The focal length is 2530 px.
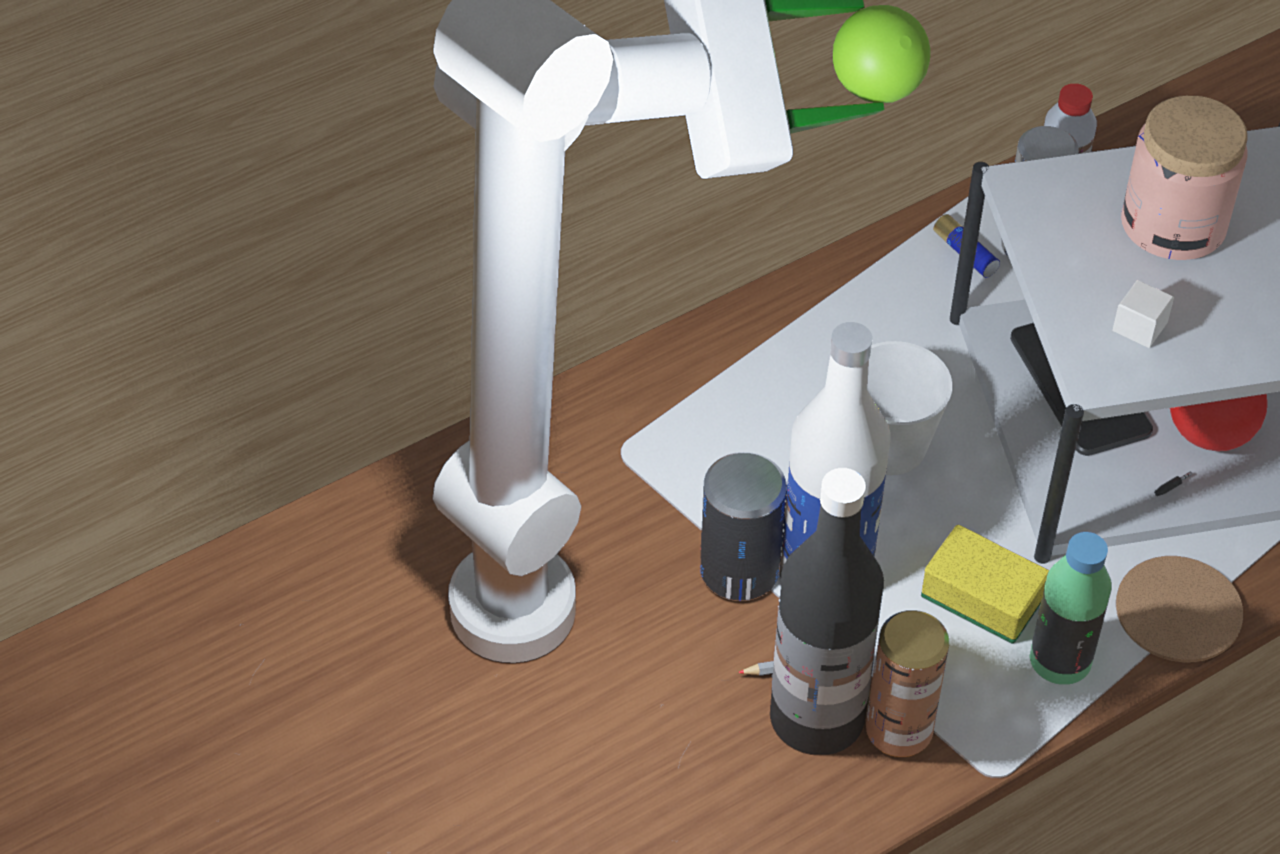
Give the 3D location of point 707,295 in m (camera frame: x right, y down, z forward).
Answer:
(0.088, -0.171, 3.295)

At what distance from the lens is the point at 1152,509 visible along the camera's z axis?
2120mm

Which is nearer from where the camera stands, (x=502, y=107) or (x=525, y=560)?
(x=502, y=107)

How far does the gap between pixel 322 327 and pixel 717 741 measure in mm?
1397

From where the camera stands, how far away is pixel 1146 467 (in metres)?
2.15

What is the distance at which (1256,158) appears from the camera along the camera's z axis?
2126 millimetres

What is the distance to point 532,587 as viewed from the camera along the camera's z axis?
2003 mm

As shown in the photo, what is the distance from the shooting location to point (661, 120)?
11.470ft

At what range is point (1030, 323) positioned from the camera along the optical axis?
2.24 meters

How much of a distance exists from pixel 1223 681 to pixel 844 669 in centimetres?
116.3

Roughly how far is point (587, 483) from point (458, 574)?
162mm

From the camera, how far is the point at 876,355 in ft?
7.03

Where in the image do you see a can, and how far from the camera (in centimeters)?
(742, 525), 199.0 centimeters

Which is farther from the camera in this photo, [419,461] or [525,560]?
[419,461]

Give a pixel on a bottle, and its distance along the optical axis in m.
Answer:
(827, 627), 1.850 m

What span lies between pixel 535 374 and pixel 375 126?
174.1 cm

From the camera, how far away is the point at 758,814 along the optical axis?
195.6 cm

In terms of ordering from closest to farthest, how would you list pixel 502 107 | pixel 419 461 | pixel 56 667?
pixel 502 107, pixel 56 667, pixel 419 461

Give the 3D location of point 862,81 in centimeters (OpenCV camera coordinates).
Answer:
(16.9, -26.2, 192.3)
